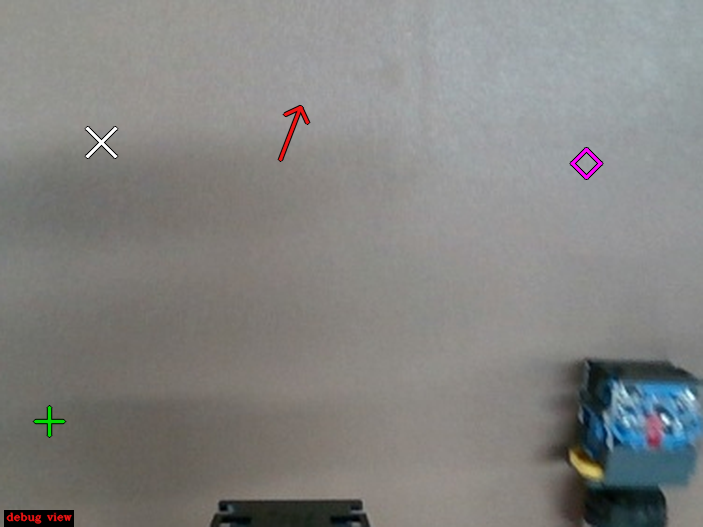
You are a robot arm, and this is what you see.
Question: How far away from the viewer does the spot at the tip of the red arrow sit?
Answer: roughly 9.7 inches

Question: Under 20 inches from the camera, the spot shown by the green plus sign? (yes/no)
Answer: yes

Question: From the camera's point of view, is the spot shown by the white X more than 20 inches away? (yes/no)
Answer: no

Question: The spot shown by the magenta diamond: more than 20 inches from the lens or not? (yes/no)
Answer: no

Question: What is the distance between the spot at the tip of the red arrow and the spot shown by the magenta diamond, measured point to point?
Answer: roughly 3.9 inches

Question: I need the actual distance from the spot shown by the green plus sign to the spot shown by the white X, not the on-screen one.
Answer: roughly 4.1 inches

